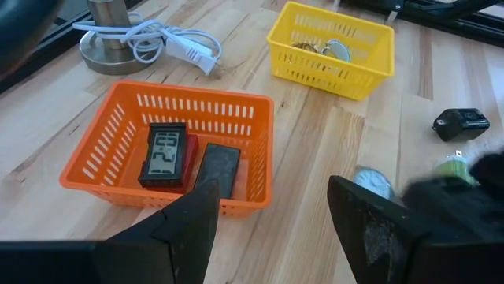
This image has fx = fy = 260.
[request] State the lateral offset of the orange basket at x=102, y=161 with respect to the gripper tips.
[reply] Left by 14.2 centimetres
[request] I want to know how far the orange basket at x=102, y=161 is from the camera.
[reply] 22.0 centimetres
